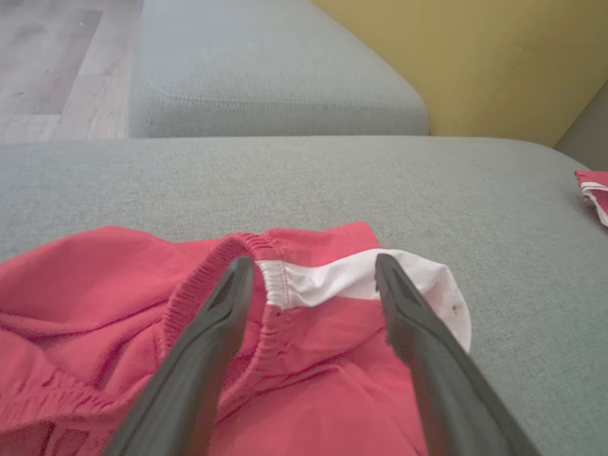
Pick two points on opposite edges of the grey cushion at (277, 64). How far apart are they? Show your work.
True size ≈ 52.6 cm
Edge pixels: (135, 64), (387, 64)
Size in pixels = 387 - 135 = 252 px
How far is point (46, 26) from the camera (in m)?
1.444
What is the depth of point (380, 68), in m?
0.702
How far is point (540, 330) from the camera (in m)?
0.224
